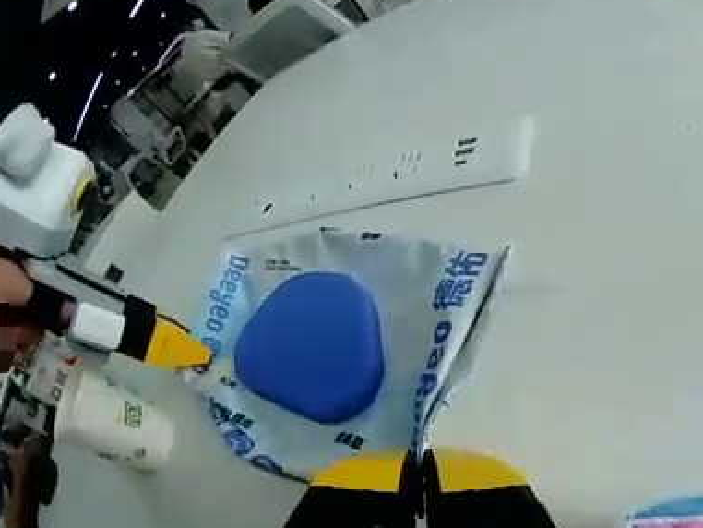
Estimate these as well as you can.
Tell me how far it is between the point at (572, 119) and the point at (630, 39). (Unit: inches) 4.5 inches
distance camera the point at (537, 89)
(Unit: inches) 9.0 inches
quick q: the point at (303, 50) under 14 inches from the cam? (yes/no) No
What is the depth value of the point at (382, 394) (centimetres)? 15.8 centimetres
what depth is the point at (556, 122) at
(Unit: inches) 7.8 inches
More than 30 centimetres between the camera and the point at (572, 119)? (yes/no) No
